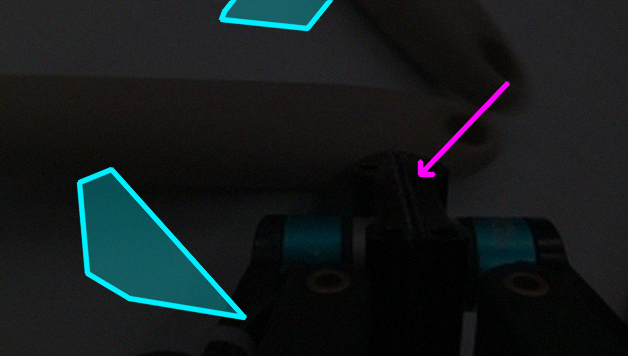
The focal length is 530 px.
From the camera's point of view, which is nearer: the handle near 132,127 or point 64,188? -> The handle near 132,127
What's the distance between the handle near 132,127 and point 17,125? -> 0.6 inches
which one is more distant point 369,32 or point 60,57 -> Point 369,32
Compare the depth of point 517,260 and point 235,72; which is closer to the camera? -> Point 517,260
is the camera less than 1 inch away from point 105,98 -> No
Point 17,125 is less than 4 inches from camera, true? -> Yes
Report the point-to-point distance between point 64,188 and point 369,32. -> 3.3 inches
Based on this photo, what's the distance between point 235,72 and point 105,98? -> 1.8 inches
